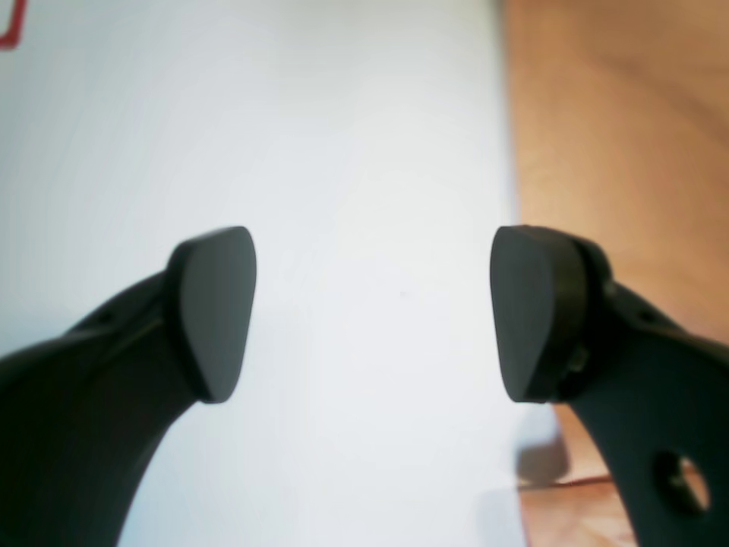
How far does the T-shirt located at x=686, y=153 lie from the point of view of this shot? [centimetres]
20.9 cm

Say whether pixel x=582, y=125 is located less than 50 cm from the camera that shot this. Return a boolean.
true

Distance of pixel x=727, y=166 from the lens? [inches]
8.1 in

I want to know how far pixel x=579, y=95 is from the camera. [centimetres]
22.0 cm

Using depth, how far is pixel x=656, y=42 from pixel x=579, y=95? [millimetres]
53 mm

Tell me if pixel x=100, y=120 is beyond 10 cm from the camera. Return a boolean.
true

